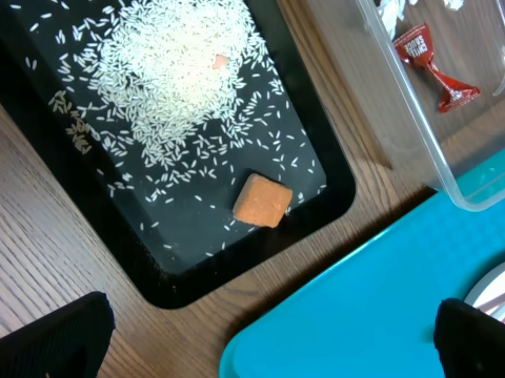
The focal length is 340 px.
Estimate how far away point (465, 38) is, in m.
0.309
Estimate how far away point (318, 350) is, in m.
0.344
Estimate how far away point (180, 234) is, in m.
0.289
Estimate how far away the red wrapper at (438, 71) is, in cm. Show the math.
True size ≈ 7.9 cm
Endpoints: (408, 31), (462, 104)
Size in the image = sqrt((462 - 408)^2 + (104 - 31)^2) = 91 px
Depth = focal length * true size / size in the image = 340 * 7.9 / 91 = 29.5 cm
